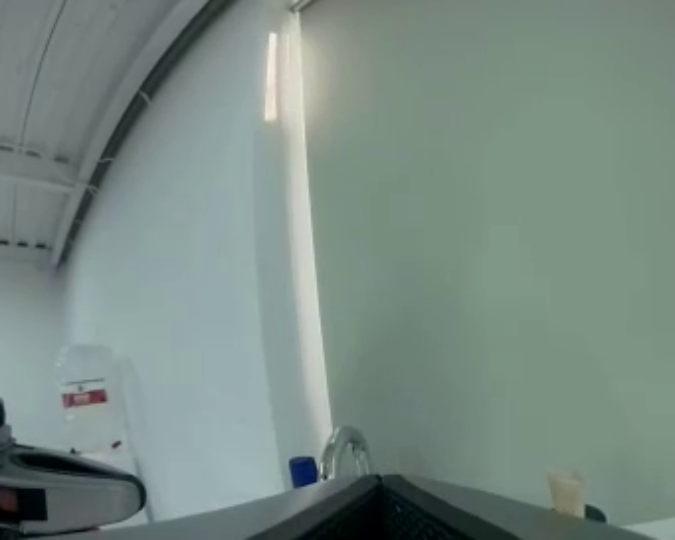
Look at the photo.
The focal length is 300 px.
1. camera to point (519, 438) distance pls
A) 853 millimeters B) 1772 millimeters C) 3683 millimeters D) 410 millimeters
D
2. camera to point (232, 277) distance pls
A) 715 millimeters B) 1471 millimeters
A
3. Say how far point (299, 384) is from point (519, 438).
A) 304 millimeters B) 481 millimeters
B
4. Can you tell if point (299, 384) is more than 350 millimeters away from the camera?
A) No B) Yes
B
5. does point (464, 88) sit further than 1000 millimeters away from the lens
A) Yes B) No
B
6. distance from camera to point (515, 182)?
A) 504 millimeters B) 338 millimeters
A
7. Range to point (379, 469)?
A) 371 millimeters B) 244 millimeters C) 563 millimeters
C
